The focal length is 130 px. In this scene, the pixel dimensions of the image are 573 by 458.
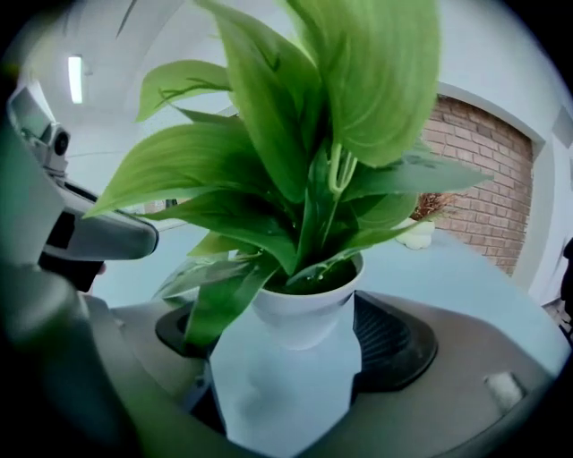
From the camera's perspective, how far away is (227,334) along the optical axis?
0.120 meters

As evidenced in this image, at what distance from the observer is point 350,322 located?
130 mm

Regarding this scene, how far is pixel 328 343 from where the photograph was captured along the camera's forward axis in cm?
10.9
